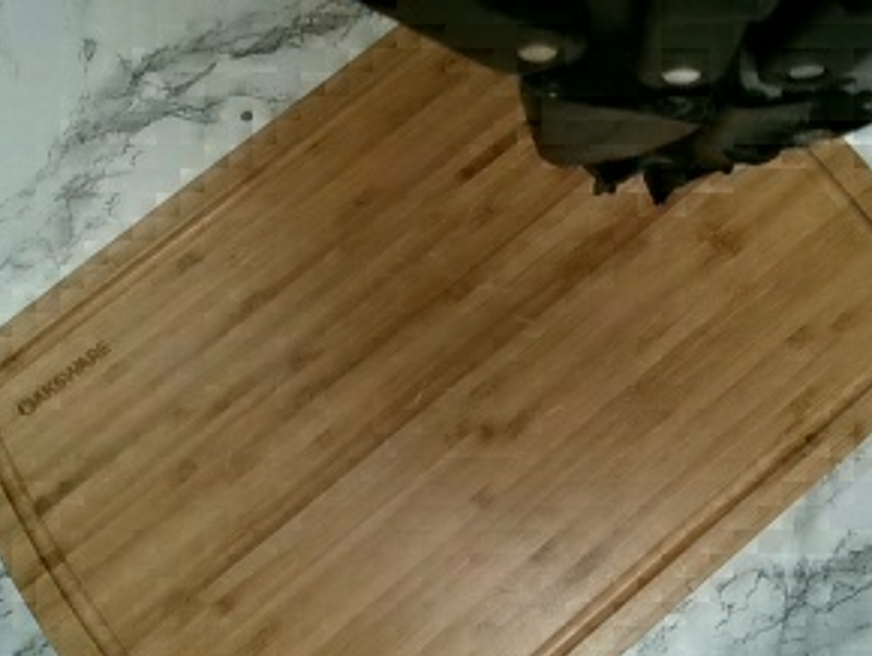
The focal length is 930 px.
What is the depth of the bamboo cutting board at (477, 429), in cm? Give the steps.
Physical span ≈ 29.5 cm
Endpoints: (255, 136), (637, 639)
Span in the image = √((637 - 255)² + (639 - 136)²) = 632 px
Distance = focal length · physical span / span in the image = 930 · 29.5 / 632 = 43.4 cm
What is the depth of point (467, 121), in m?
0.451
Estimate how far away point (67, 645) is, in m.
0.406
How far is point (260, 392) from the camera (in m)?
0.426
